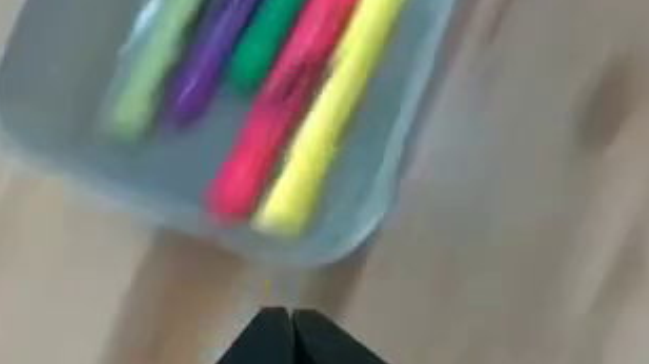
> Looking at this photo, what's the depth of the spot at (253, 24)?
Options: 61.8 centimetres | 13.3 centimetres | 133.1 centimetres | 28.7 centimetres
28.7 centimetres
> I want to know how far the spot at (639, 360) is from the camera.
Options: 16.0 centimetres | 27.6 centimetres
27.6 centimetres
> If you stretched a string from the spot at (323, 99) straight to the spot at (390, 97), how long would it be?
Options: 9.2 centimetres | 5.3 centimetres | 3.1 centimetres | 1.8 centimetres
3.1 centimetres
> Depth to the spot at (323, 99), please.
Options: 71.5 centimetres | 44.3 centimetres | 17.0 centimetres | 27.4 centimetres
27.4 centimetres
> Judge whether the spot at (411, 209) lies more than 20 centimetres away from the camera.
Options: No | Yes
Yes
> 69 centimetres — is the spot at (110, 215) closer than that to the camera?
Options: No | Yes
Yes
